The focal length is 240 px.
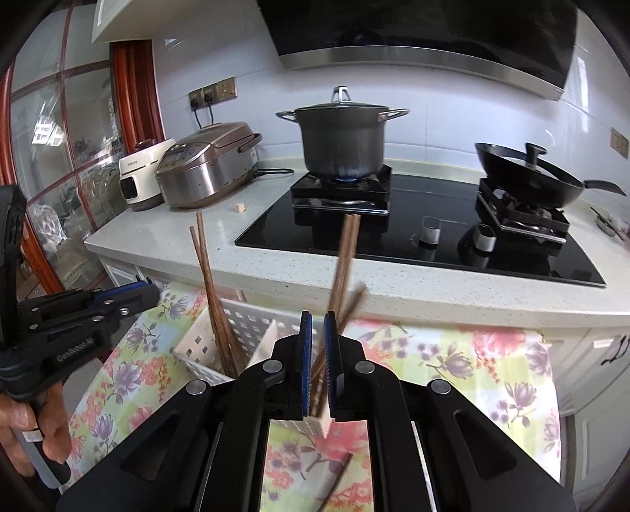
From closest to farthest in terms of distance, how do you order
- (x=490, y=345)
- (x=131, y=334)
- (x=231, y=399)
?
1. (x=231, y=399)
2. (x=490, y=345)
3. (x=131, y=334)

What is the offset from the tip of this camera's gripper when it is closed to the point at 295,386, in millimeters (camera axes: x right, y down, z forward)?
(-8, 6, -56)

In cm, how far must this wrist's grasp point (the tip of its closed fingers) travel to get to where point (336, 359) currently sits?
4.5

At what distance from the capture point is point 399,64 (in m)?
0.534

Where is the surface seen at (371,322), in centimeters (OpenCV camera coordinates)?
(8.9, 10.1, 37.9)

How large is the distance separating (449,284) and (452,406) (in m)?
0.294

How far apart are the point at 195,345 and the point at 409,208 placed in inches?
18.92

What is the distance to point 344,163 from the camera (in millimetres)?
459

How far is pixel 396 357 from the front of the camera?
0.330m

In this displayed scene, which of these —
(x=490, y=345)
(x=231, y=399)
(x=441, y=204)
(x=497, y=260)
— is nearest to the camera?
(x=231, y=399)

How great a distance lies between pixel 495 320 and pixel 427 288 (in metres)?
0.118

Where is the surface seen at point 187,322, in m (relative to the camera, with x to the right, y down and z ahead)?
(-0.252, 0.121, 0.416)

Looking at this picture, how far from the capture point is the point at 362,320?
38.5cm

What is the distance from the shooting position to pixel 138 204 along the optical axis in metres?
0.708

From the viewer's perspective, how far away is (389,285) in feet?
1.052

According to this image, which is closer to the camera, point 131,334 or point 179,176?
point 131,334

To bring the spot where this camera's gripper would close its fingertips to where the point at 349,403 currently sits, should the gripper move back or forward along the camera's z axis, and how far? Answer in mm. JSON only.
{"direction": "back", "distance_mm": 62}

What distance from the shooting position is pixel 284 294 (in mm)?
367

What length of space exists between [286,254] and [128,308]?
0.287 m

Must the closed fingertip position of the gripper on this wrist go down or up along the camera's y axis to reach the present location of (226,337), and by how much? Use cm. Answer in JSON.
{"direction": "down", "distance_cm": 5.0}

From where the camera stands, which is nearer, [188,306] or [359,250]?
[359,250]

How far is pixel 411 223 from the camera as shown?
17.60 inches

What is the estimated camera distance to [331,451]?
0.228 metres

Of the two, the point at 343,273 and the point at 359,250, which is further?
the point at 359,250

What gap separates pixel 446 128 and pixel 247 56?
75.5 cm

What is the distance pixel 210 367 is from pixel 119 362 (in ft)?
0.945

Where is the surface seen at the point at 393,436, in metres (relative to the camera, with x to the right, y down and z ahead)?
(0.020, 0.045, 0.048)
